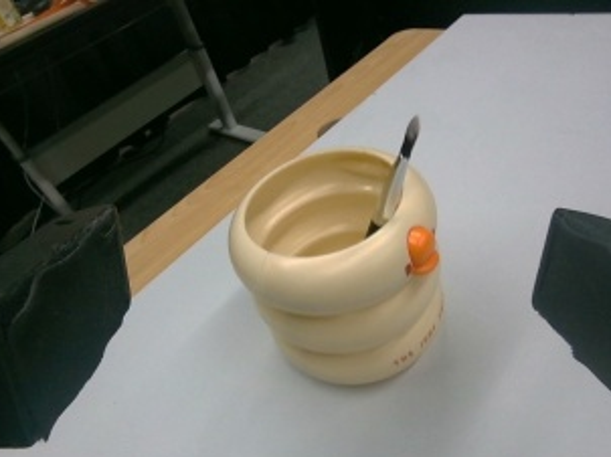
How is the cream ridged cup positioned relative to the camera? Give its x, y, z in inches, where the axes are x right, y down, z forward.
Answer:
[0.8, 0.7, 7.3]
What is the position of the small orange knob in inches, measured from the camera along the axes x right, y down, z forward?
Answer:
[2.0, -0.1, 7.3]
